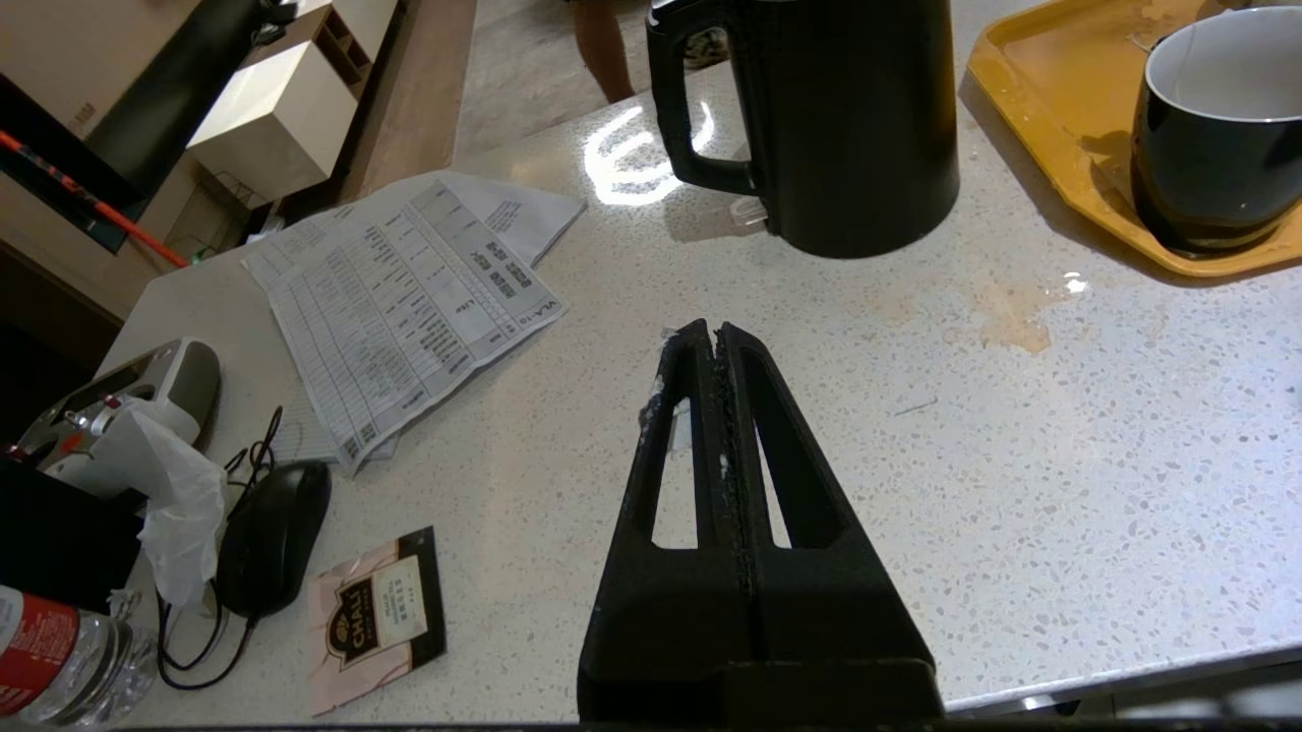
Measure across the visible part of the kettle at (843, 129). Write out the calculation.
Physical size ≈ 18.8 cm
Edge pixels: (659, 129), (956, 129)
Size in the image = 956 - 659 = 297 px
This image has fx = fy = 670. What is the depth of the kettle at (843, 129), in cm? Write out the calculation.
Distance from the camera = focal length × physical size / size in the image = 670 × 18.8 / 297 = 42.4 cm
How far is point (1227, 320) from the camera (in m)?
0.351
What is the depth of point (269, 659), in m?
0.432
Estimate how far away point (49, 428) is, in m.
0.550
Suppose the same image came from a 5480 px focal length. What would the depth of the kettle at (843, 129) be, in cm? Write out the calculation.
Distance from the camera = focal length × physical size / size in the image = 5480 × 18.8 / 297 = 346.9 cm
